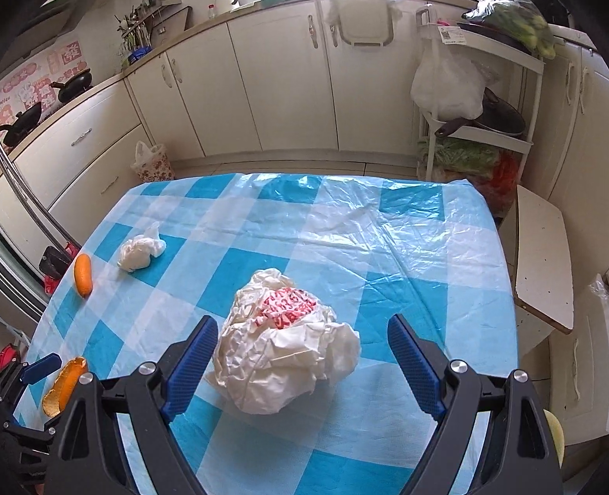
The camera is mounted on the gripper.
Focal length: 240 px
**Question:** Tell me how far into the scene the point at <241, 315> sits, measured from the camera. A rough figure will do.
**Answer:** 110 mm

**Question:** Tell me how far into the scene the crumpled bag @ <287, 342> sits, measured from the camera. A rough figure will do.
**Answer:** 91 mm

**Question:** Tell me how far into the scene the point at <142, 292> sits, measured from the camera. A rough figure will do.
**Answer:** 176 mm

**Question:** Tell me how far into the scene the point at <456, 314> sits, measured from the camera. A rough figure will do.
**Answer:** 120 mm

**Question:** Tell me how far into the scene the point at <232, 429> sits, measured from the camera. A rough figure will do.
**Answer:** 101 mm

